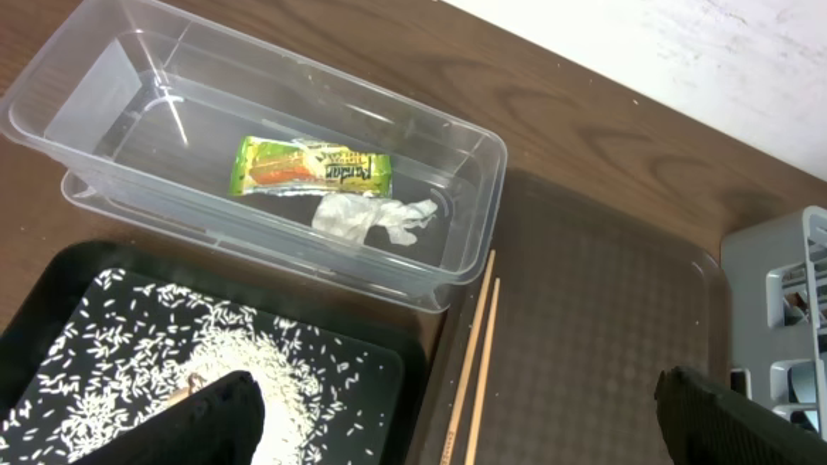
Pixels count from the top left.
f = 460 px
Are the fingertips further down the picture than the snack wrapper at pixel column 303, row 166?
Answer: yes
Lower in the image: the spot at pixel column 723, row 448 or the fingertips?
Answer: the spot at pixel column 723, row 448
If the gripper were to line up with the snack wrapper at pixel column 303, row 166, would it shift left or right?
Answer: left
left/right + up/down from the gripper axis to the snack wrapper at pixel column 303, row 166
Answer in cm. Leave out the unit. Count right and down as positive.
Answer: (-14, 6)
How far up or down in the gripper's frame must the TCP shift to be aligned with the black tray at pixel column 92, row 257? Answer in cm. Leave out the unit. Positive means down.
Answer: 10
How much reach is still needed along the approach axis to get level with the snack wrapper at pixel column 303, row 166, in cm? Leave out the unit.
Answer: 32
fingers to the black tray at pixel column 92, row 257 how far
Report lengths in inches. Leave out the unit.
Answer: 15
